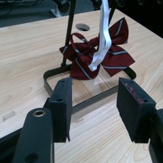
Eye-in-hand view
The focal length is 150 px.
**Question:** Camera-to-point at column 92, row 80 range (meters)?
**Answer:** 0.337

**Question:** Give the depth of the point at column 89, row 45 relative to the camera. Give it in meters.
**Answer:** 0.276

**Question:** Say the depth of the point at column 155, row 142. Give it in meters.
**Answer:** 0.069

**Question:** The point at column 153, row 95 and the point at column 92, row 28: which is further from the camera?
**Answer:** point at column 92, row 28

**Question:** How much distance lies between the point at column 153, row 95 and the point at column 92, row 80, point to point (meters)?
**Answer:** 0.152

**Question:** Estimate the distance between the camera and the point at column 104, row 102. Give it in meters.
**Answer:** 0.316

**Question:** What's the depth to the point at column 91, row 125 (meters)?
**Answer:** 0.277

